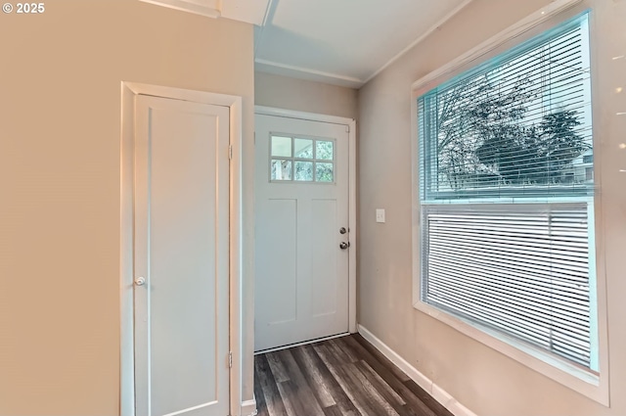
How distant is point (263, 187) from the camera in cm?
240

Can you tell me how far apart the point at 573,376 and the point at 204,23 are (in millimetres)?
2630

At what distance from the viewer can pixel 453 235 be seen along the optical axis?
1.74 metres

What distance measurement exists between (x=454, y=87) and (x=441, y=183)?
0.63 m

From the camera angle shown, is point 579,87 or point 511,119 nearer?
point 579,87

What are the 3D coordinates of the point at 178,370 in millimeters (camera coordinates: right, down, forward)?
(-783, 945, 1528)

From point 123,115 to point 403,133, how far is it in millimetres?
1905

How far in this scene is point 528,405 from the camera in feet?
4.24

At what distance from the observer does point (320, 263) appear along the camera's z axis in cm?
262

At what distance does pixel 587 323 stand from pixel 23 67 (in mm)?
2902

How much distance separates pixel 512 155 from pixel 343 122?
1.63 m

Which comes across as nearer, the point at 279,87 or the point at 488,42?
the point at 488,42

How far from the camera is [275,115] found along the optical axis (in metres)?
2.43

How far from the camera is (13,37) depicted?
1323 millimetres

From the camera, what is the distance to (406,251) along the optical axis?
2.10m

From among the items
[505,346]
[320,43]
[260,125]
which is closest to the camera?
[505,346]

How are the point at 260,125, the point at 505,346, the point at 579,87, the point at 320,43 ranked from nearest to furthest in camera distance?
1. the point at 579,87
2. the point at 505,346
3. the point at 320,43
4. the point at 260,125

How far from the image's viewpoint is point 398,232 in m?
2.18

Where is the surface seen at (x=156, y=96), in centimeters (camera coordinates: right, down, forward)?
(-90, -64, 150)

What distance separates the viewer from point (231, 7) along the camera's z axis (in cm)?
157

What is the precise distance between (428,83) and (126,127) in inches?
76.9

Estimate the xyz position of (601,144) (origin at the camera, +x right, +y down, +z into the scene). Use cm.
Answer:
(117, -26, 107)

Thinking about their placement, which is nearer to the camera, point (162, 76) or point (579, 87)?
point (579, 87)
